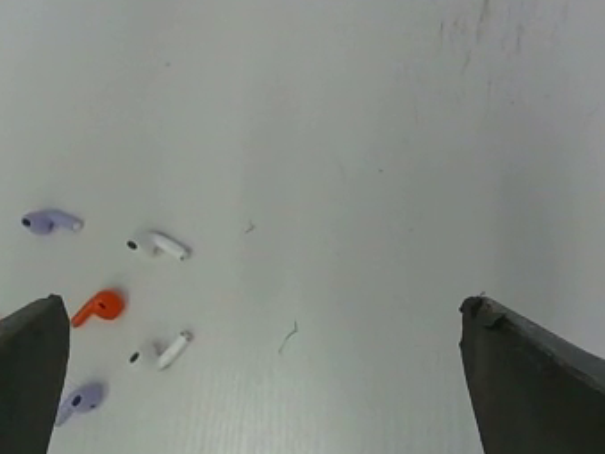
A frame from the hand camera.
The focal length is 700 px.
Q: How far does the spot at pixel x=165, y=431 lie from the point of view of this shot (cm)? Round it.
A: 35 cm.
Q: How far does the spot at pixel x=159, y=6 lie from the point of view of this shot (cm)? Round it.
A: 39 cm.
Q: How far does the spot at pixel x=402, y=117 lie from the point of view of this shot (cm)? Round it.
A: 34 cm.
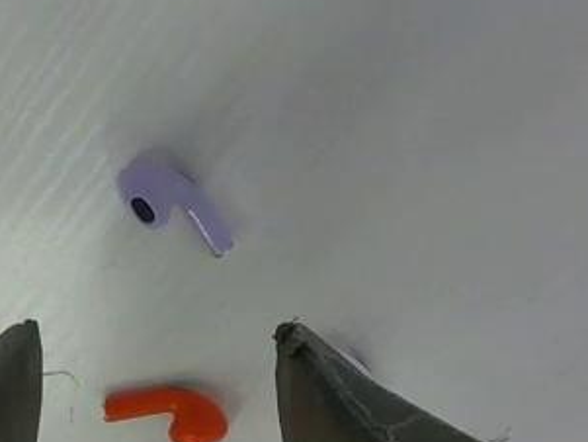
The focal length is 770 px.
Q: How far does the spot at pixel x=442, y=73 lie from the point of view of this shot (cm)? Round it.
A: 18 cm.
Q: How far does the spot at pixel x=69, y=362 lie from the point of view of this shot (cm)? Round it.
A: 19 cm.
Q: How far does the spot at pixel x=106, y=147 lie from the point of view of this shot (cm)? Round it.
A: 17 cm.
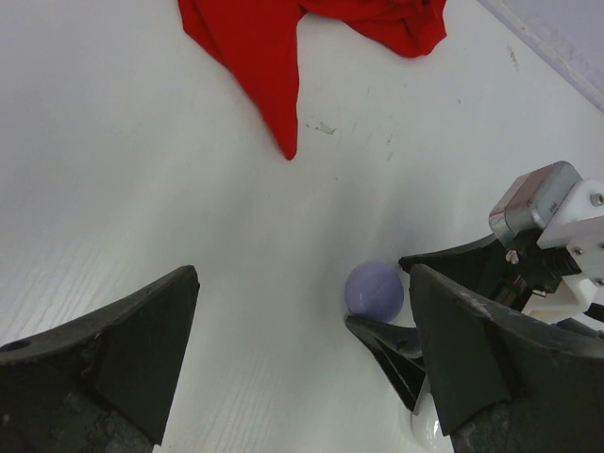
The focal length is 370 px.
Q: How far does the spot at pixel x=541, y=405 lie from the point of view of this shot (cm)? Round it.
A: 7 cm.
Q: How far does the spot at pixel x=500, y=92 lie from the point of view of this shot (cm)? Round it.
A: 42 cm.
Q: How far does the spot at pixel x=197, y=128 lie from the point of view of this shot (cm)? Round it.
A: 27 cm.
